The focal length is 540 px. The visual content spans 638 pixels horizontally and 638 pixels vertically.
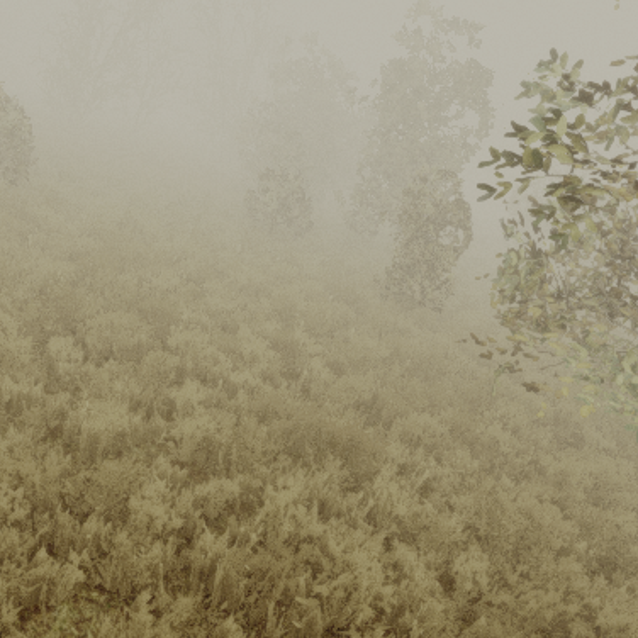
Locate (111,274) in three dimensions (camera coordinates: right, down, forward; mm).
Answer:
(-3216, -704, 7948)

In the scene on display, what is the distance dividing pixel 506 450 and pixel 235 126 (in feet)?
106

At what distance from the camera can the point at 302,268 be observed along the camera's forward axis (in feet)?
44.5

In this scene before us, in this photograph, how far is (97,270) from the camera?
8.44 meters

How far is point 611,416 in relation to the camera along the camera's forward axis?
953 cm

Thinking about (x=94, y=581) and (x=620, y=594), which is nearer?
(x=94, y=581)

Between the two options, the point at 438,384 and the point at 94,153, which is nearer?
the point at 438,384

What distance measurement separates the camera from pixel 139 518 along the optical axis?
13.1 feet

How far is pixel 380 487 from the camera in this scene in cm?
540

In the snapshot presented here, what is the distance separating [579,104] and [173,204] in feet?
39.7

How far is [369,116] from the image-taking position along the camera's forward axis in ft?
94.6

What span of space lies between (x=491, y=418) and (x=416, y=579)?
4.13 m

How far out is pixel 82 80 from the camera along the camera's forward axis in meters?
28.2

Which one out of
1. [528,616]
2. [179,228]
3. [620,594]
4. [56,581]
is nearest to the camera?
[56,581]

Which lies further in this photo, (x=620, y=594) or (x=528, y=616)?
(x=620, y=594)

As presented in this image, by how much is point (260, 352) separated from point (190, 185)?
13417 millimetres

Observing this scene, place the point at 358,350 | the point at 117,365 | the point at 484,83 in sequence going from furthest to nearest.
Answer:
the point at 484,83
the point at 358,350
the point at 117,365

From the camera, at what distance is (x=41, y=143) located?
59.5ft

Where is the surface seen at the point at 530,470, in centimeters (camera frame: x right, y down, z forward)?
(249, 183, 722)

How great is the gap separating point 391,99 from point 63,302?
13214 millimetres

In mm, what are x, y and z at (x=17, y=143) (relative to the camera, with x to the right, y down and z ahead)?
(-7670, -4501, 12625)

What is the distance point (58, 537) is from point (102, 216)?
9.48 m
